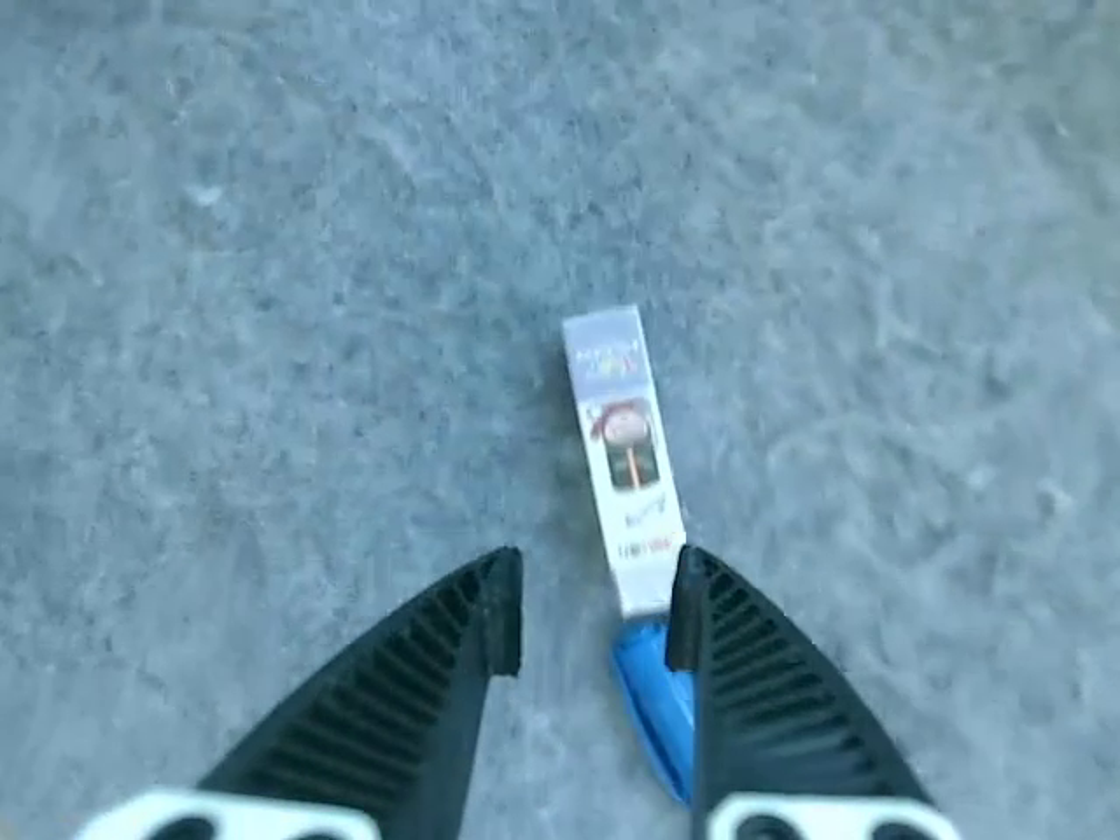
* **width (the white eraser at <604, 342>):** 0.6 inches
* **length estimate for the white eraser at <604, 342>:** 2.5 inches
